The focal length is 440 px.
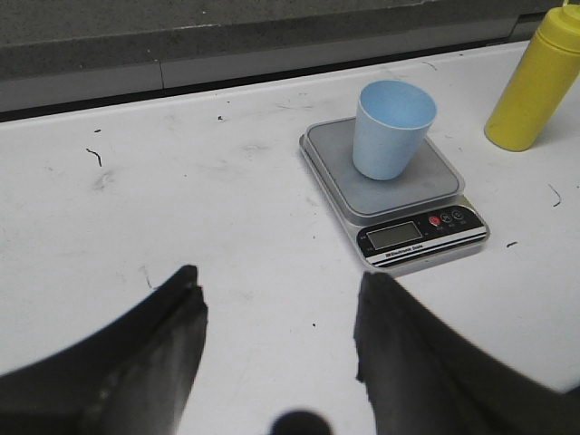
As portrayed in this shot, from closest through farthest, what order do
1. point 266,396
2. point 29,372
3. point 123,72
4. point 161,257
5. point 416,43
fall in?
1. point 29,372
2. point 266,396
3. point 161,257
4. point 123,72
5. point 416,43

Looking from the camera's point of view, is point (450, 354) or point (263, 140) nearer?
point (450, 354)

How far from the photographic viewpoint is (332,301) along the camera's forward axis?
1.363 feet

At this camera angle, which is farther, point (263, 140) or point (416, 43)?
point (416, 43)

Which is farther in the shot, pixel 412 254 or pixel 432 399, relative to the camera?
pixel 412 254

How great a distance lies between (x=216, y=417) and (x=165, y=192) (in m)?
0.24

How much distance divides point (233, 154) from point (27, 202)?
8.70 inches

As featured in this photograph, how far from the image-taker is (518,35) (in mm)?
786

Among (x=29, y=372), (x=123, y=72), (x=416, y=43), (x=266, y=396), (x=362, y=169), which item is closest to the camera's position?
(x=29, y=372)

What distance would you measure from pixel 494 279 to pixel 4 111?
0.58m

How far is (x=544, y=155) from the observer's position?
1.918ft

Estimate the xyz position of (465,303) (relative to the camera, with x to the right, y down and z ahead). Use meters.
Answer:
(0.167, 0.101, 0.428)

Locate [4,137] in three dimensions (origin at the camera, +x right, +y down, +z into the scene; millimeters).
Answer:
(-329, -69, 515)

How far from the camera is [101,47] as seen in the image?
50.9 centimetres

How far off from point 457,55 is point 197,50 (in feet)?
1.41

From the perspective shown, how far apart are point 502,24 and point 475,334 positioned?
56.2cm

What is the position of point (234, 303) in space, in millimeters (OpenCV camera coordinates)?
(-51, 97, 406)

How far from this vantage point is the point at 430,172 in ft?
1.60

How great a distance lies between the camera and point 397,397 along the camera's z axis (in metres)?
0.09

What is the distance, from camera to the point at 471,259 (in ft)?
1.52

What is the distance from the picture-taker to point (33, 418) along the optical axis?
0.06 m

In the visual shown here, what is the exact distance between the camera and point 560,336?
0.41 meters

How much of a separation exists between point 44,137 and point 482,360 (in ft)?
1.82
